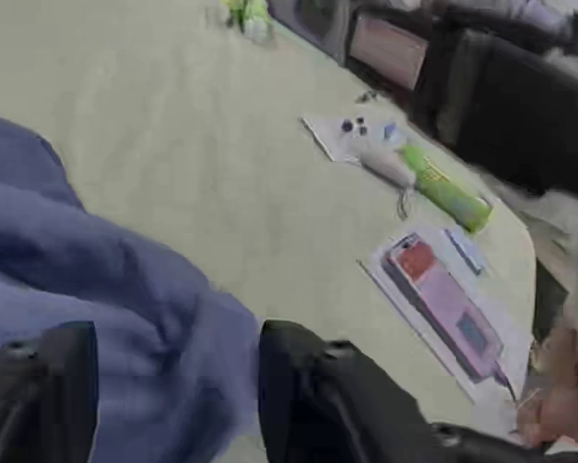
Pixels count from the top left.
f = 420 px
Estimate the camera's range to point x=472, y=211. [cm] Say it as you would aloud. fifty-six centimetres
I need to know: is point x=134, y=211 nearer the camera than point x=304, y=62 is? yes
What's the camera's distance to point x=252, y=207 (cm)? Say it as you would aloud. thirty-eight centimetres
Is point x=344, y=282 more in the foreground than point x=230, y=74? yes
